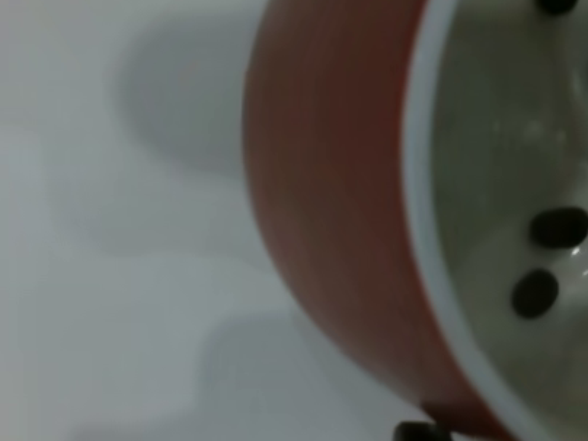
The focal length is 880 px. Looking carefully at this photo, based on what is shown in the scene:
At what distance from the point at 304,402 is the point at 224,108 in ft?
0.196

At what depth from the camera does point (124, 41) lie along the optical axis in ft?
0.520

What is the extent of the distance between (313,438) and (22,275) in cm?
6.5

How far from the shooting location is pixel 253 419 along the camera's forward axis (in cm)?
17.3

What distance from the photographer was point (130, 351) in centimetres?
16.6

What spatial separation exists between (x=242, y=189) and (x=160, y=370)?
0.124 ft

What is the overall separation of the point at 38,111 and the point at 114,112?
13mm

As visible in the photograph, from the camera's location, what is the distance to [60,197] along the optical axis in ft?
0.525

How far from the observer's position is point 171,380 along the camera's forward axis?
169mm

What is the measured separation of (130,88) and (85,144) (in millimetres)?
13

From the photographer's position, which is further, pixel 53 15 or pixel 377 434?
pixel 377 434

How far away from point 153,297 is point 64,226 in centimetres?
2.1

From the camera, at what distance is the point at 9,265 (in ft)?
0.525

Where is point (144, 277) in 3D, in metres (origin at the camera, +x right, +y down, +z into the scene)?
(-0.028, 0.011, 0.165)

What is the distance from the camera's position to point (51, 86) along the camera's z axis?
0.516 feet

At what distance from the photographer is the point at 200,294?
168mm

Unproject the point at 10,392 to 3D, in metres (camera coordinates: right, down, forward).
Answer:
(-0.052, 0.032, 0.163)

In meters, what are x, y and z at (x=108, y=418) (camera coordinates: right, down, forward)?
(-0.035, 0.038, 0.167)

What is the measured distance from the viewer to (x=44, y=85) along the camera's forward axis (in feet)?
0.515
